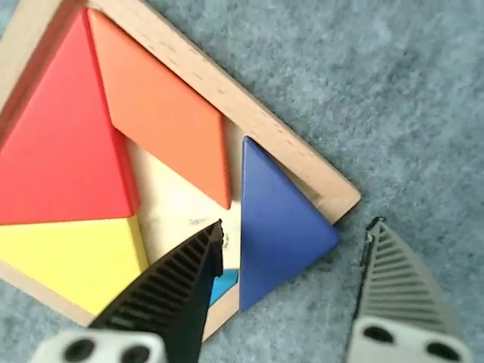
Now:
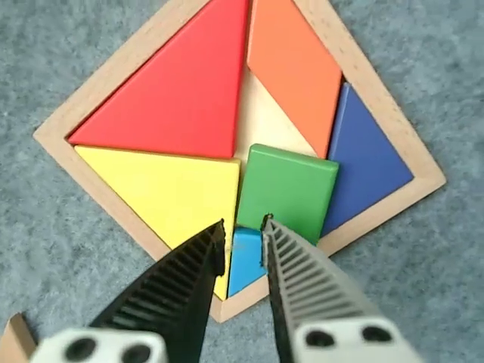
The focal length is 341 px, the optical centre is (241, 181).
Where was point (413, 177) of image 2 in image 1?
[324, 198]
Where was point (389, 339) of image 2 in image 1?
on the gripper
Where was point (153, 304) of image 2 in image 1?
on the gripper
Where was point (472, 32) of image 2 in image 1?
[352, 20]
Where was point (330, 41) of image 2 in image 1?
[183, 70]
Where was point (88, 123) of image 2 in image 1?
out of view
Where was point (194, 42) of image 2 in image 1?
[36, 100]
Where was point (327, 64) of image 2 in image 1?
[187, 96]
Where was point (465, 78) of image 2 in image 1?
[357, 75]
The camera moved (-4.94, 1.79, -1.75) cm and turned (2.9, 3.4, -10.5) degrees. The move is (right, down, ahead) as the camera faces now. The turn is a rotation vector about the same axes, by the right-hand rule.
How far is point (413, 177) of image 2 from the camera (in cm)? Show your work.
Same point in image 1: (324, 198)
Lens distortion: small
With the camera's turn undone = (324, 198) rotated by (-2.9, -3.4, 10.5) degrees = (297, 228)
Disparity in x = 297 − 413 = -116 px
Pixels from centre = 297 − 241 = 56 px
Depth = (focal length × move right − pixels from centre × move ahead) / disparity = (341 × (-4.94) − 56 × (-1.75)) / (-116) = (-1684.54 − (-98)) / (-116) = -1586.54 / (-116) = 13.7 cm
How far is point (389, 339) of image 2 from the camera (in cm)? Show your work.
Same point in image 1: it moves with the camera, so can't triangulate
Depth by eye ≈ 7.1 cm
